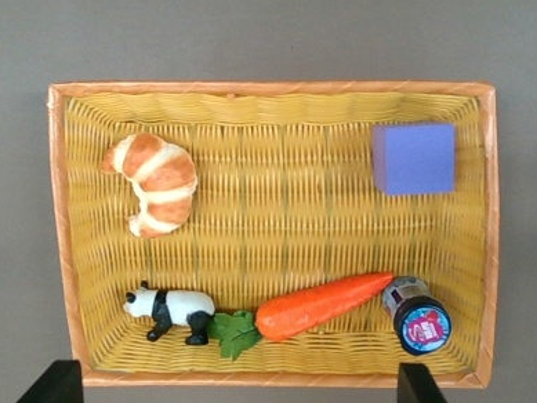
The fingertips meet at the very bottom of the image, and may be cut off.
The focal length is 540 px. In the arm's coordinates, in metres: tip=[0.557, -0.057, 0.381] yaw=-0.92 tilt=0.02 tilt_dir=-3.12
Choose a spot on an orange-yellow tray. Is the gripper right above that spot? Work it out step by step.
Orange-yellow tray: pixel (73, 271)
Where the gripper would land: (268, 215)
Offset right in the image ≈ -0.180 m
Offset up in the image ≈ -0.041 m
Image right, in the arm's axes = (cos(yaw), sin(yaw)) = (cos(-0.92), sin(-0.92)) = (0.606, -0.796)
Image up, in the arm's axes = (-sin(yaw), cos(yaw)) = (0.796, 0.606)
Move = offset right · image right + offset up · image up = -0.180 · (0.606, -0.796) + (-0.041) · (0.796, 0.606) = (-0.142, 0.118) m
Target = tip + move = (0.557, -0.057) + (-0.142, 0.118) = (0.415, 0.061) m
Distance to move = √((-0.142)² + 0.118²) = 0.185 m
Lined up (within 0.02 m)? 0.185 ≥ 0.02, so no
